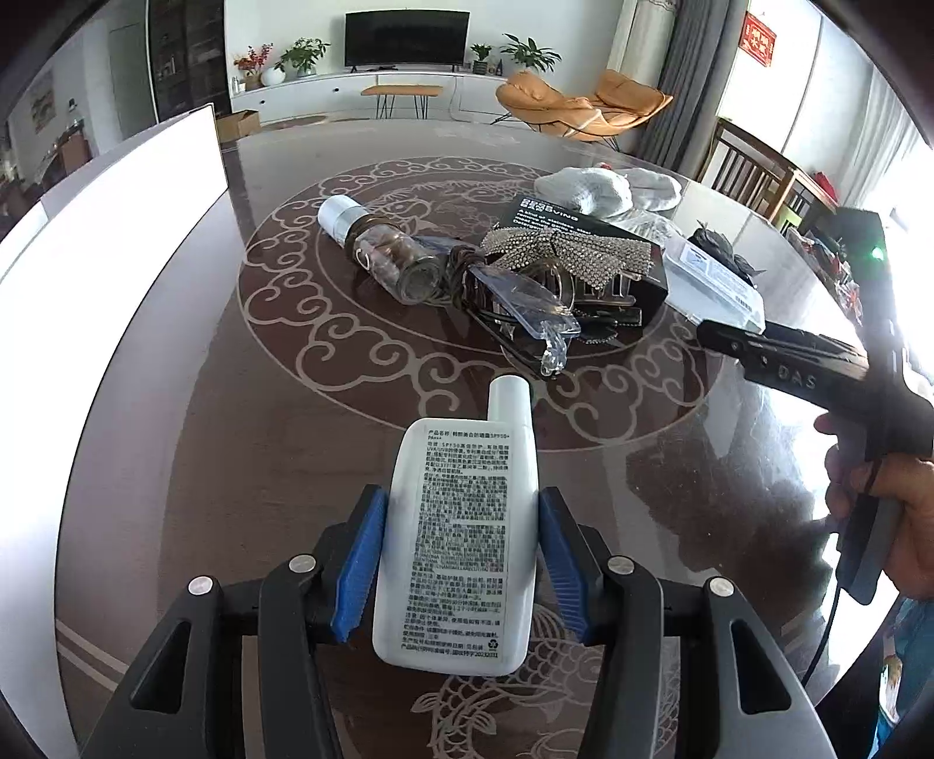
If the camera's axes are x right, y down, z forward, what are the coordinates of the white bottle relative to the camera, in cm?
[0.1, 3.9, 9.9]
